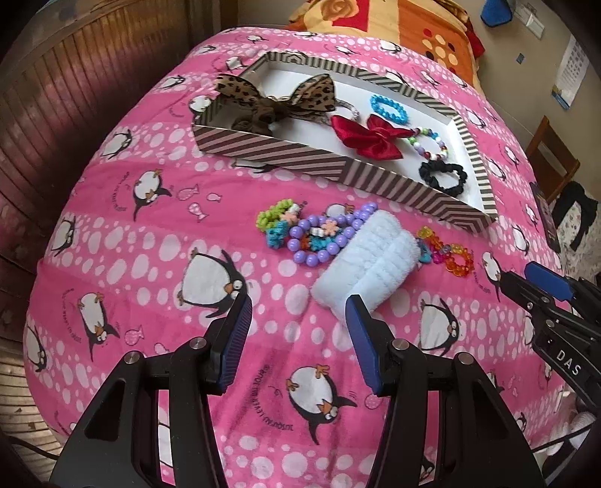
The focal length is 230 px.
**Question:** How much more distant from the viewpoint is the surface at (x=186, y=228) than the surface at (x=139, y=317), in mm?
**Answer:** 34

**Question:** Which of these is closer to the viewer: the surface at (x=265, y=127) or the surface at (x=394, y=329)?
**Answer:** surface at (x=394, y=329)

**Question:** Q: distance between the surface at (x=139, y=317) and the surface at (x=352, y=422), in mm?
**Answer:** 181

**Question:** Checking: how far is the surface at (x=352, y=422) from my camera right now, in mm?
**Answer:** 131

**Question:** From where this photo was taken, how far away is the surface at (x=322, y=166), in mm?
**Answer:** 197

**Question:** What's the distance from my viewpoint to the surface at (x=168, y=168), in mm?
**Answer:** 202

**Question:** How far is the surface at (x=394, y=329) away from the surface at (x=168, y=168), in mm?
**Answer:** 257

**Question:** Please compute the straight-line distance between the surface at (x=186, y=228) and the surface at (x=322, y=166). Report lengths in mm.
**Answer:** 130

